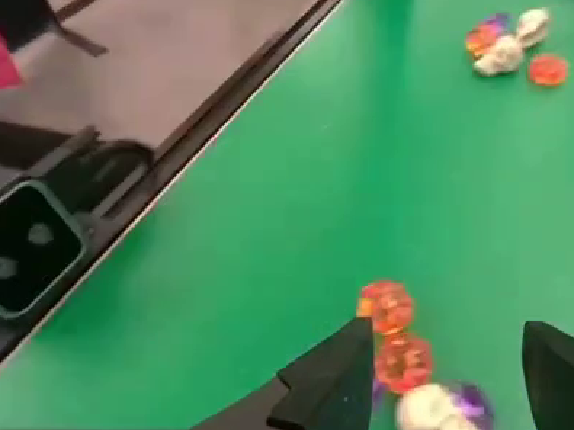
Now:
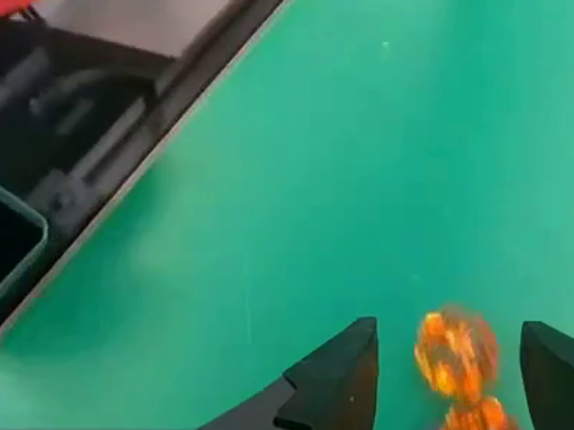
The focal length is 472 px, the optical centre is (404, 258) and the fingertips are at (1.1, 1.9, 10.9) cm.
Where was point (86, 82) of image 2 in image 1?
[114, 147]
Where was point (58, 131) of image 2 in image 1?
[95, 178]
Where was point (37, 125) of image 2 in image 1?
[84, 173]
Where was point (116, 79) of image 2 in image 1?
[131, 146]
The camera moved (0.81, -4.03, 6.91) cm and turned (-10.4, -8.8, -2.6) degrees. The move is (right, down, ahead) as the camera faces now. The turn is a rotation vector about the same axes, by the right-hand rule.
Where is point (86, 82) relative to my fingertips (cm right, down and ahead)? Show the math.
In image 1: (114, 147)
Lens distortion: small
Without the rotation = (114, 147) rotated by (10.4, 8.8, 2.6) degrees = (199, 53)
Parallax in x = 199 - 86 = 113 px
Pixels from centre = 199 - 404 = -205 px
Depth = (focal length · move right - pixels from centre · move ahead) / parallax = (472 · 0.81 - (-205) · 6.91) / 113 = (382.32 - (-1416.55)) / 113 = 1798.87 / 113 = 15.9 cm
Right of the camera ≈ -10.9 cm
Down from the camera ≈ -6.0 cm
From the fingertips = (right, down, depth) - fingertips = (-10.9, -6.0, 15.9) - (1.1, 1.9, 10.9) = (-12.0, -7.9, 5.0) cm
Between the fingers? no
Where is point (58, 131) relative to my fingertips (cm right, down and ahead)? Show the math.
In image 1: (95, 178)
Lens distortion: small
Without the rotation = (95, 178) rotated by (10.4, 8.8, 2.6) degrees = (183, 85)
Parallax in x = 183 - 58 = 125 px
Pixels from centre = 183 - 404 = -221 px
Depth = (focal length · move right - pixels from centre · move ahead) / parallax = (472 · 0.81 - (-221) · 6.91) / 125 = (382.32 - (-1527.11)) / 125 = 1909.43 / 125 = 15.3 cm
Right of the camera ≈ -11.4 cm
Down from the camera ≈ -4.2 cm
From the fingertips = (right, down, depth) - fingertips = (-11.4, -4.2, 15.3) - (1.1, 1.9, 10.9) = (-12.5, -6.1, 4.4) cm
Between the fingers? no
